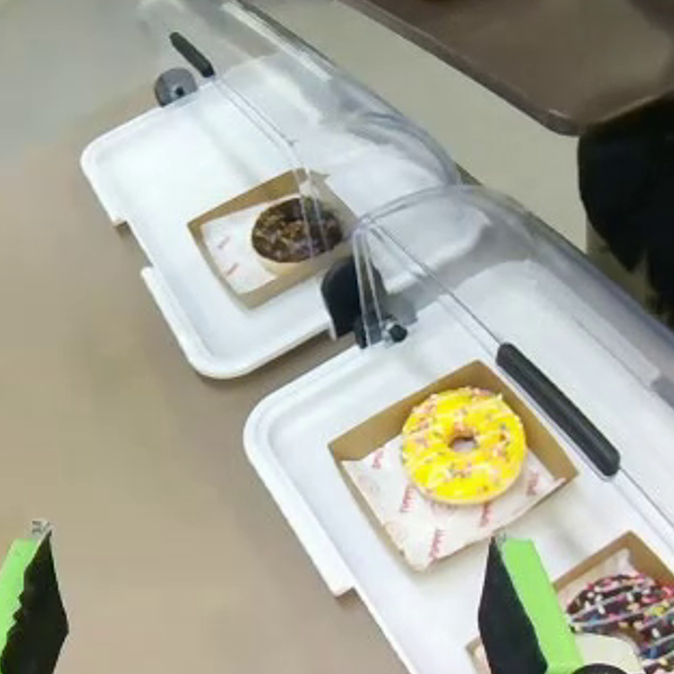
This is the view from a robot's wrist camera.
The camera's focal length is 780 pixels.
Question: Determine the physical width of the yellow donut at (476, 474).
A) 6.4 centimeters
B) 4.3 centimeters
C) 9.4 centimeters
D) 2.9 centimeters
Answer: C) 9.4 centimeters

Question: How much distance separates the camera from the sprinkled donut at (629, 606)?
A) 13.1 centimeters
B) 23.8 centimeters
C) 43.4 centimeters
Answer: C) 43.4 centimeters

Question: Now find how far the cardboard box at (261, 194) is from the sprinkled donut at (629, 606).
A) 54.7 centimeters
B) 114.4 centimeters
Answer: A) 54.7 centimeters

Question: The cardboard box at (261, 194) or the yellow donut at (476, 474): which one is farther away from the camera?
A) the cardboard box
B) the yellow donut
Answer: A) the cardboard box

